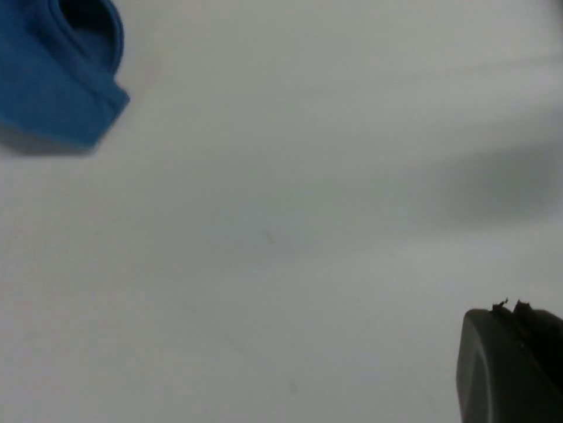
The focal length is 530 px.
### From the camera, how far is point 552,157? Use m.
Looks like 0.352m.

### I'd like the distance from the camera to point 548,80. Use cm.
37.0cm, roughly.

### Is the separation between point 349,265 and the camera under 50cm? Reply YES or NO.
YES

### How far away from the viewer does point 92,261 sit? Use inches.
Somewhere near 13.0in.

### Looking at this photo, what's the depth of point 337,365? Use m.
Looks like 0.310m.

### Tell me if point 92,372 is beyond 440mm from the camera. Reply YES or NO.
NO

